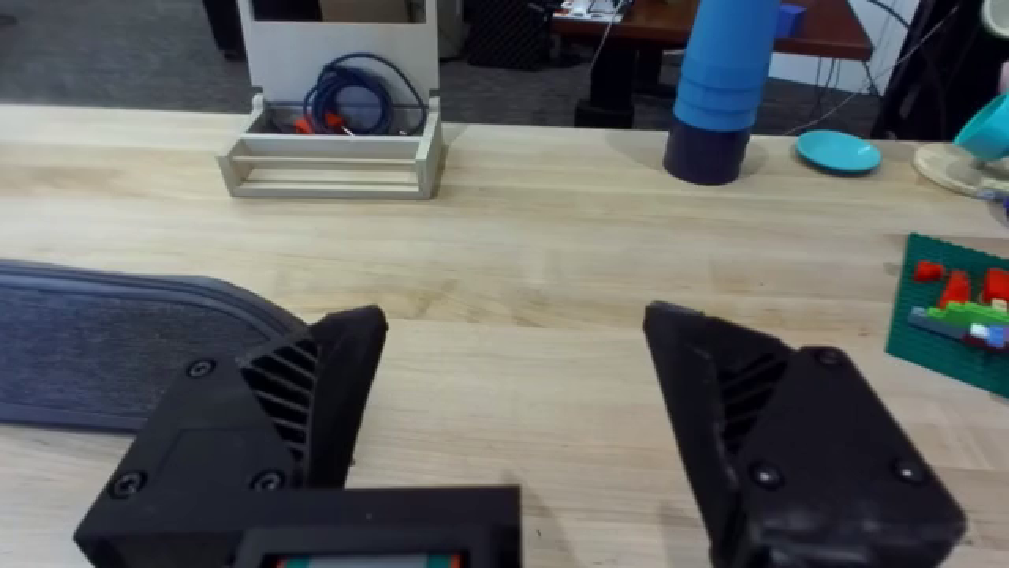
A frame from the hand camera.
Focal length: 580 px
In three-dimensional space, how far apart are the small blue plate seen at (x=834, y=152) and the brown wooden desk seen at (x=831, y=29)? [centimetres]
roughly 83.2 cm
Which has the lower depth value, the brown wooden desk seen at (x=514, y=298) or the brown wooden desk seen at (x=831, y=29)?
the brown wooden desk seen at (x=514, y=298)
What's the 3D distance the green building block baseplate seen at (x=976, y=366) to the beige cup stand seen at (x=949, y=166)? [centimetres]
roughly 27.7 cm
